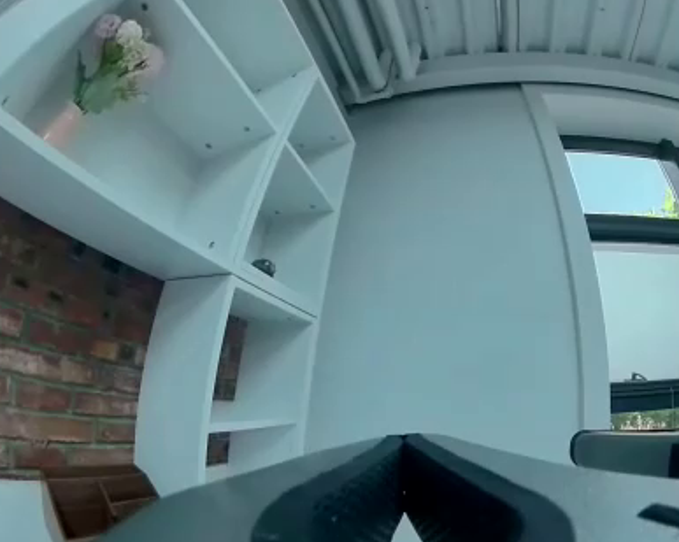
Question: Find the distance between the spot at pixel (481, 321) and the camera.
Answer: approx. 77.7 cm

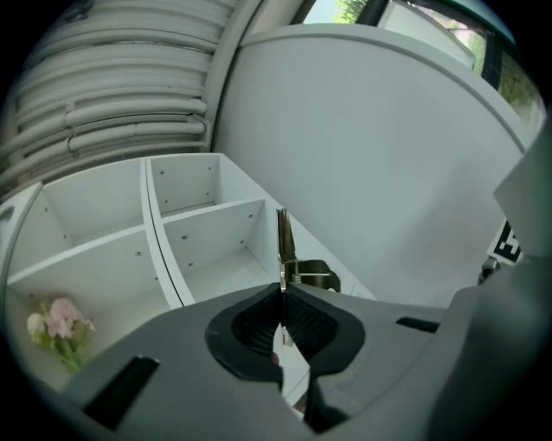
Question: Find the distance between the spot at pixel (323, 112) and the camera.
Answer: approx. 46.0 cm

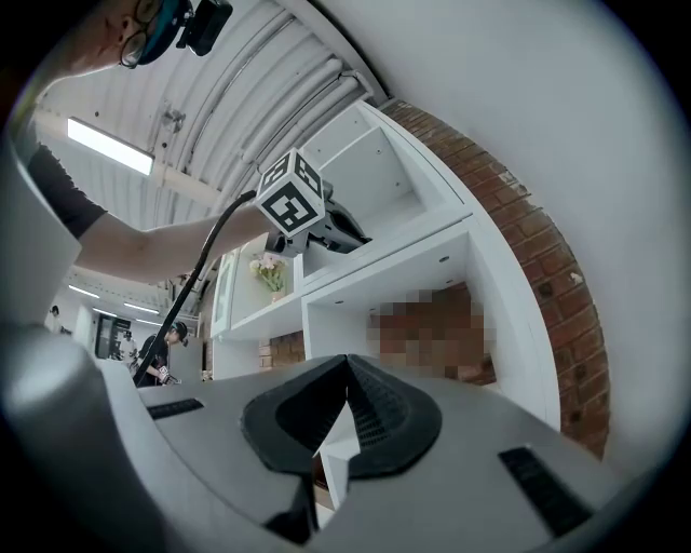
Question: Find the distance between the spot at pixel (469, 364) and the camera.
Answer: approx. 32.4 cm

